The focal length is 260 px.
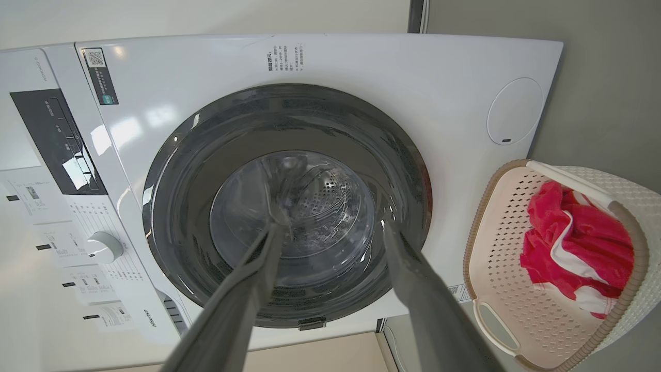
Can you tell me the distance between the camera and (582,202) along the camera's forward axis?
38.4cm

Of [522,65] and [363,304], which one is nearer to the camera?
[522,65]

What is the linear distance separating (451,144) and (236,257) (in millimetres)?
476

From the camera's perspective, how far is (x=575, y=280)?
0.406 metres

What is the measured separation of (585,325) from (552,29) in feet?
1.756

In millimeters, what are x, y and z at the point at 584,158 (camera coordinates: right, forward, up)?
(441, 424, 82)

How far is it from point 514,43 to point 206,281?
2.249 ft

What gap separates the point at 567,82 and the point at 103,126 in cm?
76.0

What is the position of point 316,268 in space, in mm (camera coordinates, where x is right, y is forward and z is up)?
(-34, 600, -147)

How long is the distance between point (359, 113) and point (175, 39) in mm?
267

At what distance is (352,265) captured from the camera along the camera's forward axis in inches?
23.21

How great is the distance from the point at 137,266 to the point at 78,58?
343mm

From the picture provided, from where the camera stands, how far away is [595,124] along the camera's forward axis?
401mm

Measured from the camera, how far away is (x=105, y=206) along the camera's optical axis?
41.0 centimetres

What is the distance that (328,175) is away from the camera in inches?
19.73

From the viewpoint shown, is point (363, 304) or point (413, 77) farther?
point (363, 304)

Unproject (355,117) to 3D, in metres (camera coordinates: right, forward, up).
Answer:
(0.038, 0.394, 0.137)

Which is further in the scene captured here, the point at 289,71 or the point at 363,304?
the point at 363,304

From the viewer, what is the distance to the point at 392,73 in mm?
392

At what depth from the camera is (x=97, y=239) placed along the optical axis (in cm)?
42.0

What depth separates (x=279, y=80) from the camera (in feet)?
1.203
